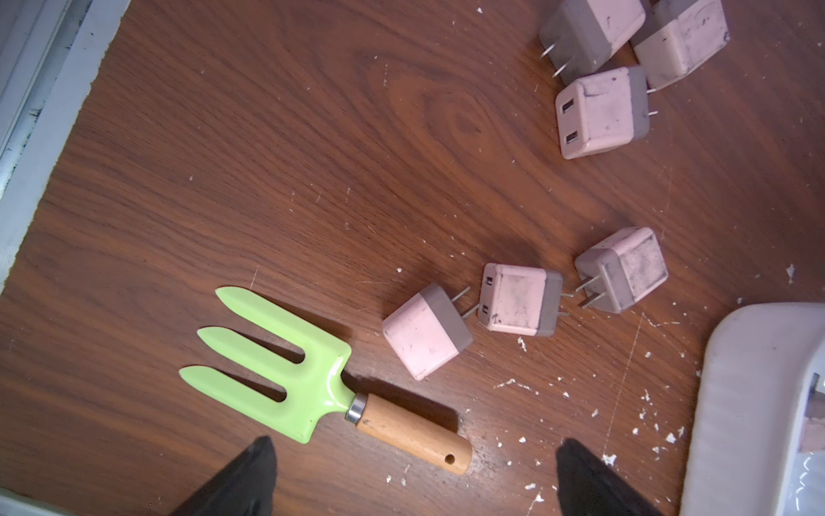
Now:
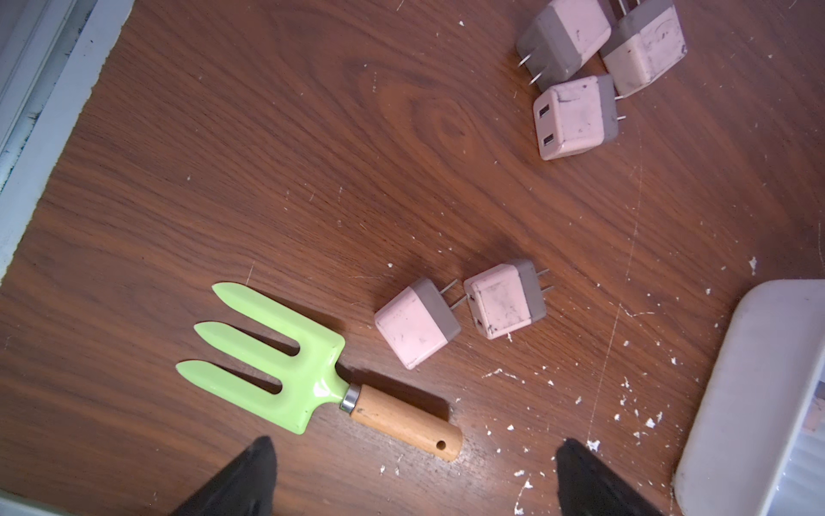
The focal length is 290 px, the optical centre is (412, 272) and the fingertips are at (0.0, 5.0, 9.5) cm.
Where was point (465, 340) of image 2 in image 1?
[477, 349]
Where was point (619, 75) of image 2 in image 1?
[651, 65]
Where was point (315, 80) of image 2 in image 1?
[323, 73]
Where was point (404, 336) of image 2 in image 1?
[413, 346]
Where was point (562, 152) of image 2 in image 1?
[586, 151]
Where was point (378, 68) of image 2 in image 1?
[389, 60]
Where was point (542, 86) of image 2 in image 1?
[566, 78]
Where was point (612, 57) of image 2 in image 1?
[644, 46]
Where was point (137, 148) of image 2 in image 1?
[138, 147]
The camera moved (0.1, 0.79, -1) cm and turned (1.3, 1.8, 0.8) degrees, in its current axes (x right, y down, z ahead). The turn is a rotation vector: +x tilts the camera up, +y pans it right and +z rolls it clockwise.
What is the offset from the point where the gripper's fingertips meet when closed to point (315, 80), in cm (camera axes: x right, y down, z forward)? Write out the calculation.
In image 1: (323, 73)
Lens distortion: small
Without the rotation = (323, 73) rotated by (-1.3, -1.8, -0.8) degrees = (312, 82)
Parallax in x = 312 - 315 = -3 px, too small to triangulate
Depth by eye ≈ 18.6 cm
Right of the camera ≈ -6.2 cm
Down from the camera ≈ -11.6 cm
Offset = (right, down, depth) - fingertips = (-6.2, -11.6, 18.6) - (0.0, 5.0, 9.5) = (-6.2, -16.6, 9.1) cm
Is that point where the fingertips would close? no
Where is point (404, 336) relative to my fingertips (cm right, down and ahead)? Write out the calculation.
In image 1: (413, 346)
Lens distortion: small
Without the rotation = (413, 346) rotated by (-1.3, -1.8, -0.8) degrees = (405, 353)
Parallax in y = 353 - 336 = 17 px
Pixels from centre = 353 - 272 = 81 px
Depth = (focal length * move down - pixels from centre * move ahead) / parallax = (290 * 0.79 - 81 * (-1)) / 17 = (229.1 - (-81)) / 17 = 310.1 / 17 = 18.2 cm
Right of the camera ≈ -0.5 cm
Down from the camera ≈ 3.7 cm
Offset = (right, down, depth) - fingertips = (-0.5, 3.7, 18.2) - (0.0, 5.0, 9.5) = (-0.5, -1.3, 8.7) cm
Is that point where the fingertips would close? no
